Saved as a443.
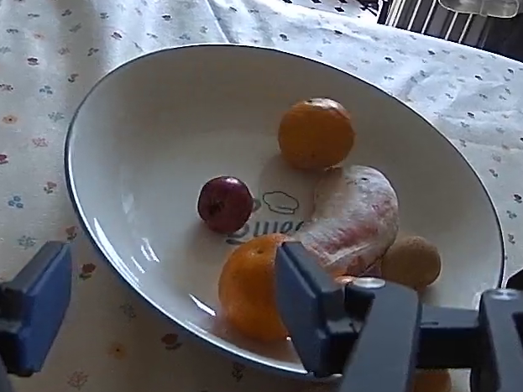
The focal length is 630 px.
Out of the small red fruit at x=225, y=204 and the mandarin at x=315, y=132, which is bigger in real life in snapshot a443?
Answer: The mandarin
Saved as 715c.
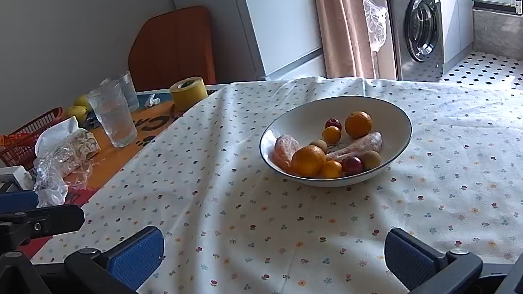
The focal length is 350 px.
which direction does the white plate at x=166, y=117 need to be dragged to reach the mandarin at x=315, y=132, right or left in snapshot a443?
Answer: Right
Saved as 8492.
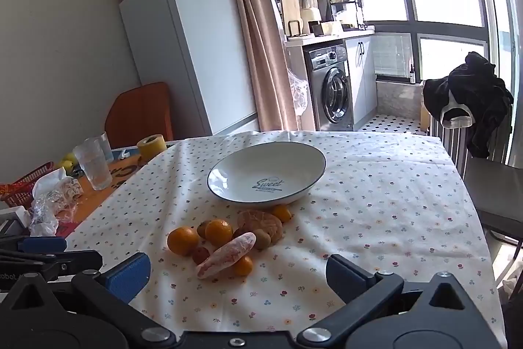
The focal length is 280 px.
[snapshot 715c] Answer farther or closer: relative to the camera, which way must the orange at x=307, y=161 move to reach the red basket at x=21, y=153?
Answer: Farther
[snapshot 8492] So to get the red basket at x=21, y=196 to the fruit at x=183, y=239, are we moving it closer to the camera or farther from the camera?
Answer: Closer
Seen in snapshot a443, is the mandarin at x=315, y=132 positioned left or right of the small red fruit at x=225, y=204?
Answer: Right
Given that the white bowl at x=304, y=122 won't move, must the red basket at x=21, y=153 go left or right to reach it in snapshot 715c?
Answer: Right
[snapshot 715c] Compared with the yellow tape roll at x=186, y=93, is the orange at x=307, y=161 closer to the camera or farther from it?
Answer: Closer
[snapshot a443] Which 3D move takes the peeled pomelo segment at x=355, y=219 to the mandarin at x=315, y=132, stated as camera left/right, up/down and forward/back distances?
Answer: 1.1 centimeters left / 3.8 centimeters up / 3.9 centimeters forward
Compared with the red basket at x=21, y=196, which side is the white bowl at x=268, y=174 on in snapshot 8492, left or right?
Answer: Right
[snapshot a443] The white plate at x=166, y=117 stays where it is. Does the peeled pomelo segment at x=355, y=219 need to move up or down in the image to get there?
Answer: Up
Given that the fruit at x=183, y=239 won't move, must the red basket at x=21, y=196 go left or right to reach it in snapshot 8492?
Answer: Right
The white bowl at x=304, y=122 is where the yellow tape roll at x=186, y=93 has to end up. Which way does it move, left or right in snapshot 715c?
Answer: Right
